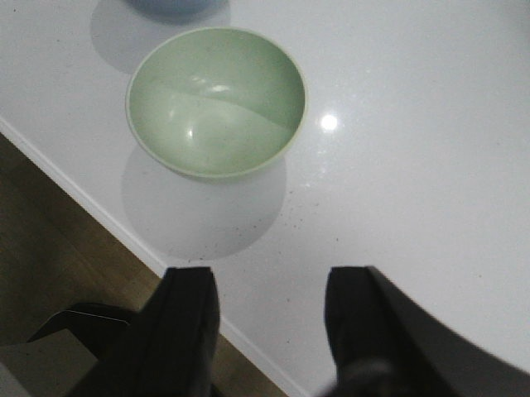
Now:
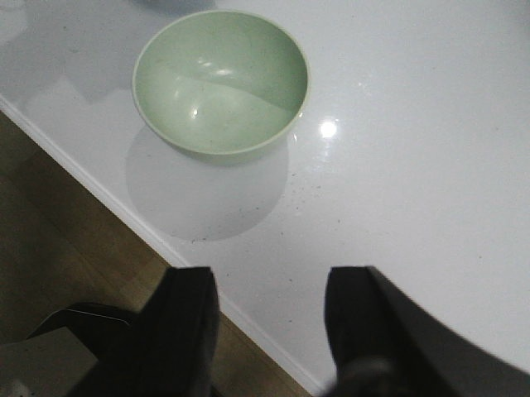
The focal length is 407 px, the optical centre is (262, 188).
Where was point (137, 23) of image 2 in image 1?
[132, 35]
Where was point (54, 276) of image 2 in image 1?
[55, 276]
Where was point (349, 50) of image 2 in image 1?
[347, 61]
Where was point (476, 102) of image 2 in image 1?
[475, 116]
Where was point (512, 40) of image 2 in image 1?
[512, 50]
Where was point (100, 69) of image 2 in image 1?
[95, 84]
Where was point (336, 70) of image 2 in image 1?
[334, 83]
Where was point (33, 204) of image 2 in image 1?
[33, 204]
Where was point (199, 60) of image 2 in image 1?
[195, 77]
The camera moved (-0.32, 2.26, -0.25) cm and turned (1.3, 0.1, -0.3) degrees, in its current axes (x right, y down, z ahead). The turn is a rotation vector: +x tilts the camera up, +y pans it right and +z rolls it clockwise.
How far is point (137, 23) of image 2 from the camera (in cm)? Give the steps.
Match in image 1: (132, 35)
Lens distortion: small
With the camera's turn undone = (132, 35) rotated by (-1.3, -0.1, 0.3) degrees = (133, 45)
Parallax in y = 45 − 23 = 22 px
Pixels from centre = 45 − 188 = -143 px
Depth = (focal length × move down − pixels from centre × move ahead) / parallax = (407 × 2.26 − (-143) × (-0.25)) / 22 = (919.82 − 35.75) / 22 = 884.07 / 22 = 40.2 cm
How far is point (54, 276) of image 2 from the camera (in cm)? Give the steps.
Match in image 1: (55, 276)
Lens distortion: small
With the camera's turn undone = (55, 276) rotated by (-1.3, -0.1, 0.3) degrees = (53, 285)
Parallax in y = 285 − 276 = 9 px, too small to triangulate
Estimated depth ≈ 103.2 cm
